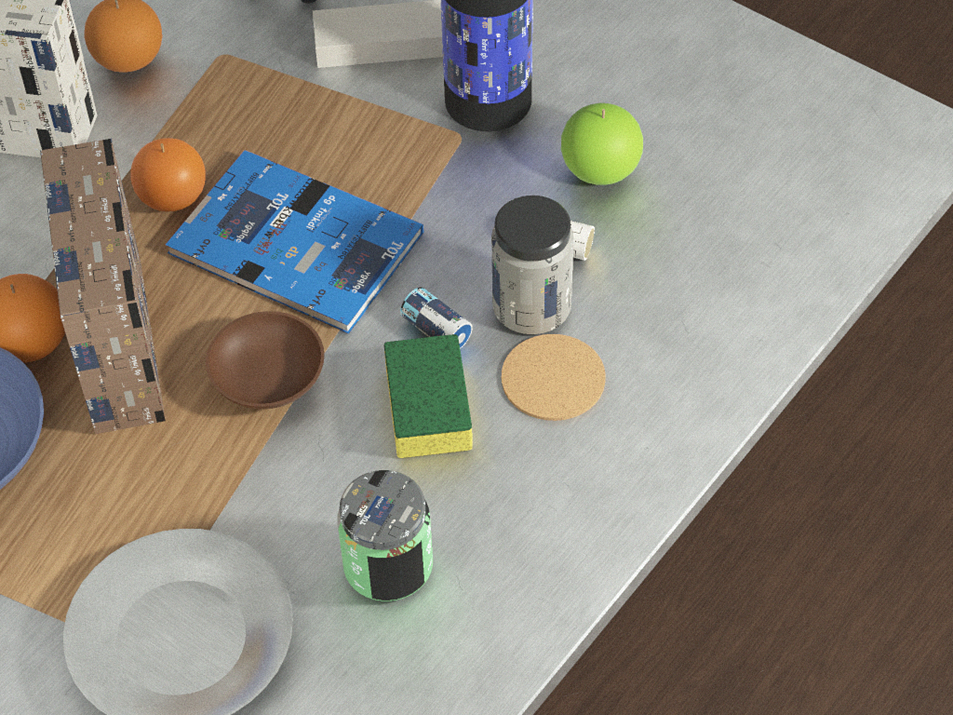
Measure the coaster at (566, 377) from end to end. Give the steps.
Actual size ≈ 9.3 cm
Opposite edges: (502, 377), (605, 377)
Size in the image = 605 - 502 = 103 px
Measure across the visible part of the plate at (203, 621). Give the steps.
Actual size ≈ 18.7 cm
Opposite edges: (65, 621), (292, 621)
Size in the image = 292 - 65 = 227 px
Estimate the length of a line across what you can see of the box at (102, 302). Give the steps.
Actual size ≈ 25.3 cm
Opposite edges: (77, 144), (122, 428)
Size in the image = √((122 - 77)² + (428 - 144)²) = 288 px
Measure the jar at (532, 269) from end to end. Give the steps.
Actual size ≈ 13.1 cm
Opposite edges: (532, 195), (532, 333)
Size in the image = 333 - 195 = 138 px
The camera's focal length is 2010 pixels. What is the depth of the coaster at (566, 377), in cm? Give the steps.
Distance = focal length · actual size / size in the image = 2010 · 9.3 / 103 = 181.5 cm
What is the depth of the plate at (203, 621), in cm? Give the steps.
Distance = focal length · actual size / size in the image = 2010 · 18.7 / 227 = 165.6 cm
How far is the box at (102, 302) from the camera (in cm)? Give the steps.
Distance = focal length · actual size / size in the image = 2010 · 25.3 / 288 = 176.6 cm
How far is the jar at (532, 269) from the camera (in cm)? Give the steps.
Distance = focal length · actual size / size in the image = 2010 · 13.1 / 138 = 190.8 cm
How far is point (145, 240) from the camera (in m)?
1.925
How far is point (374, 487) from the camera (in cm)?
164.0
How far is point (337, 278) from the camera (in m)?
1.876
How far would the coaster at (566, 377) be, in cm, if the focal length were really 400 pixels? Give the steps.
Distance = focal length · actual size / size in the image = 400 · 9.3 / 103 = 36.1 cm
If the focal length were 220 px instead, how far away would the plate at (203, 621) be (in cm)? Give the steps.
Distance = focal length · actual size / size in the image = 220 · 18.7 / 227 = 18.1 cm
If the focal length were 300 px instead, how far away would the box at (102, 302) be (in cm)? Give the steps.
Distance = focal length · actual size / size in the image = 300 · 25.3 / 288 = 26.4 cm
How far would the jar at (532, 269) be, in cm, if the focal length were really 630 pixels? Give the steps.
Distance = focal length · actual size / size in the image = 630 · 13.1 / 138 = 59.8 cm
